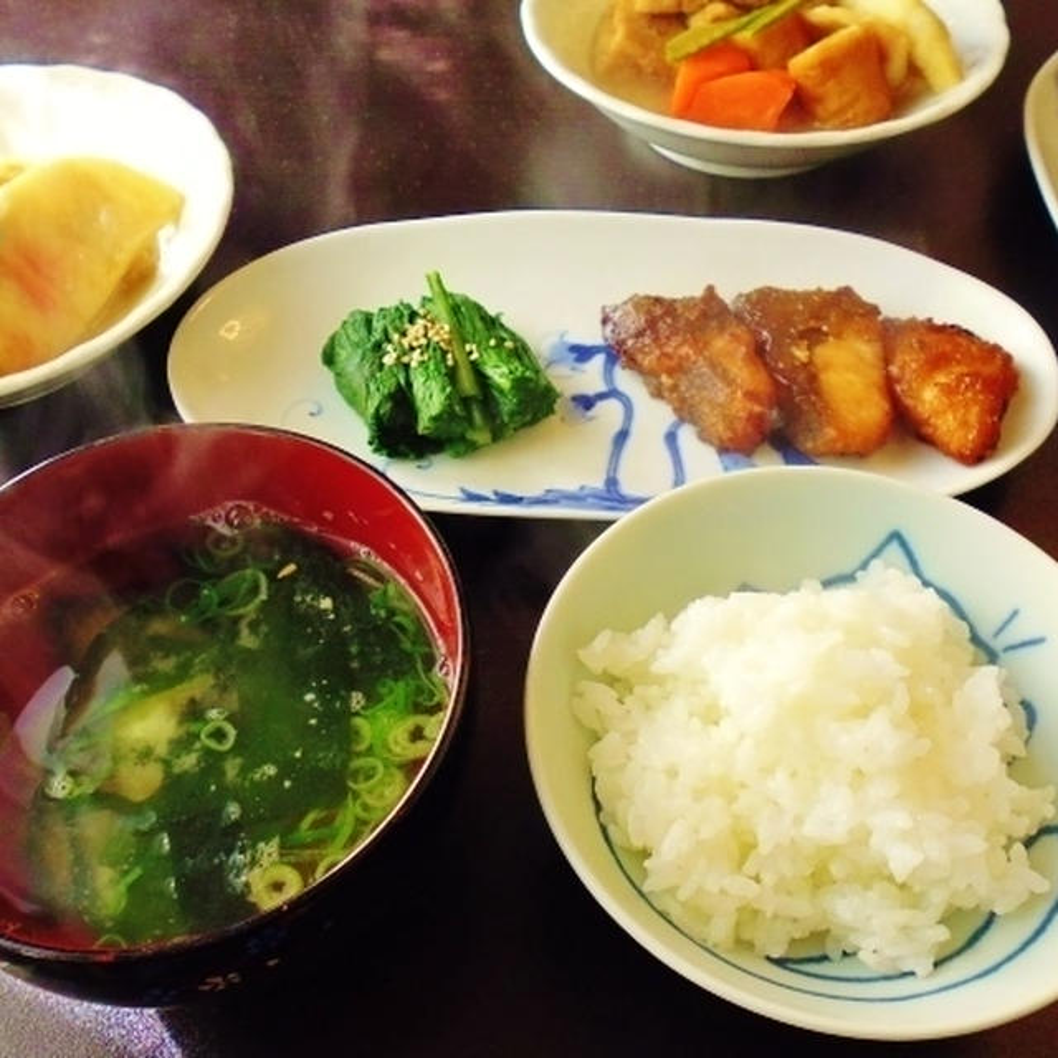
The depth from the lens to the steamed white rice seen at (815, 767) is 40.5 centimetres.
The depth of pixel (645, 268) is 53.4 centimetres.
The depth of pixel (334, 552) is 42.5 centimetres.
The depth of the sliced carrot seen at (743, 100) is 56.5 centimetres.
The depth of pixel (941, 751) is 40.9 centimetres.
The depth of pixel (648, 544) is 44.1 centimetres.
